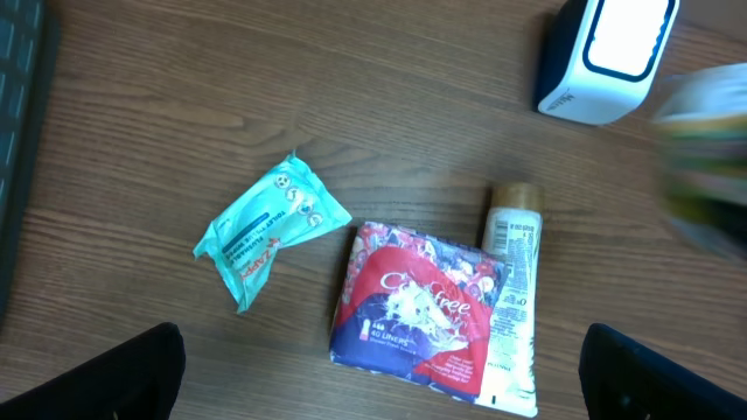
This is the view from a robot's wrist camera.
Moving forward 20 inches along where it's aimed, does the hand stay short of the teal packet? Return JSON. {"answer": false}
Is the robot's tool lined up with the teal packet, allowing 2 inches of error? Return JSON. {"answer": false}
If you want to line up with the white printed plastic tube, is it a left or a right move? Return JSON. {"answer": "right"}
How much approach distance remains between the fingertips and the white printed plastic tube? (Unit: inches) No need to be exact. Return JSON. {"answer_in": 9}
